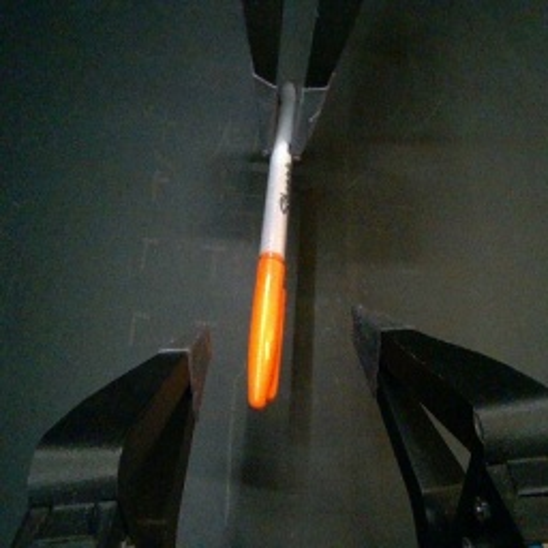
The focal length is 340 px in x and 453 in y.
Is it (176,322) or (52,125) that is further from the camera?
(52,125)

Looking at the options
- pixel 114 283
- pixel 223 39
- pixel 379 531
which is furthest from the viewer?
pixel 223 39

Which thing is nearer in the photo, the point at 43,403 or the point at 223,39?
the point at 43,403

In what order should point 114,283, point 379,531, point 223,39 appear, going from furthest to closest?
point 223,39 > point 114,283 > point 379,531

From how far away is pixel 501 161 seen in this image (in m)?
0.252

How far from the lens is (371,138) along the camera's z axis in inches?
10.19

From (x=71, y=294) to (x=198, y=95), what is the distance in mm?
149

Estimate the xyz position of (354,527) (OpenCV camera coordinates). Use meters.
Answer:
(0.047, 0.108, 0.192)

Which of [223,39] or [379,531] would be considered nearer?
[379,531]

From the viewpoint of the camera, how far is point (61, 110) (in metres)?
0.269

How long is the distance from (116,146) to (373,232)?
0.202m

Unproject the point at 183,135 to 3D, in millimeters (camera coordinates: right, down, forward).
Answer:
(-71, -83, 261)

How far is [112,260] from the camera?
236 mm

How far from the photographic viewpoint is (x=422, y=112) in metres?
0.264

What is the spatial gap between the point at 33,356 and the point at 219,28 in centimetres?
24.1

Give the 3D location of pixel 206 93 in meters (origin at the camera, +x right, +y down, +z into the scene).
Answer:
(-0.054, -0.113, 0.271)

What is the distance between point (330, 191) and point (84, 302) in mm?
183

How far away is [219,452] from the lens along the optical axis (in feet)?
0.666

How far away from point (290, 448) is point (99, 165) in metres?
0.209

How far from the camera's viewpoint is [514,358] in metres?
0.215

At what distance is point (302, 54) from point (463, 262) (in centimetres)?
17.7

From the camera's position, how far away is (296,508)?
195mm

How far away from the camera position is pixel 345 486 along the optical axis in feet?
0.648
